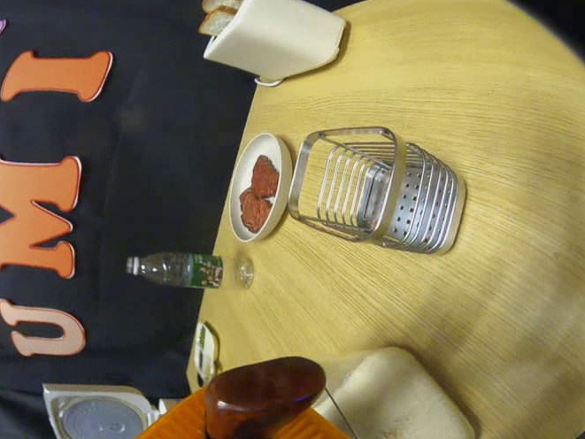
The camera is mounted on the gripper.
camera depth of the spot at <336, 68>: 0.368m
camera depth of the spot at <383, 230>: 0.161m
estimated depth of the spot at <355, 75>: 0.333m
